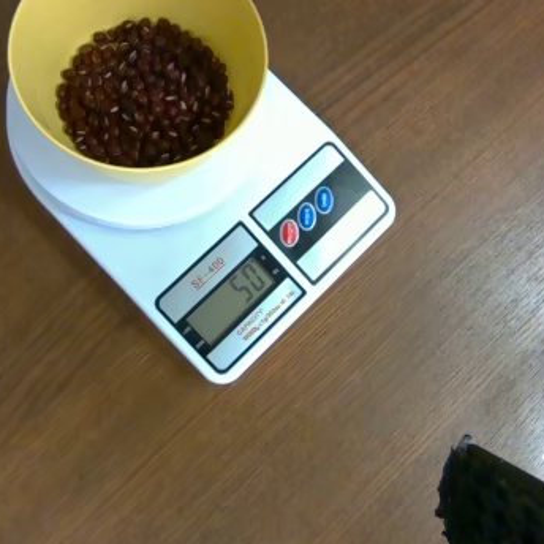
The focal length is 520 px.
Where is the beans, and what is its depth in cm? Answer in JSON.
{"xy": [144, 90], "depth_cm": 26.9}
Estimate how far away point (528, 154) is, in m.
0.335
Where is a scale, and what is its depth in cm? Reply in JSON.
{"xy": [299, 141], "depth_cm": 30.1}
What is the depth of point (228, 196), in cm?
29.1
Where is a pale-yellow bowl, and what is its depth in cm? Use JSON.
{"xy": [35, 71], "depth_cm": 25.1}
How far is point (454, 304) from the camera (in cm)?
31.3
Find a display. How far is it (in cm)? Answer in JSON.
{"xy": [228, 291], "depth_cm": 28.7}
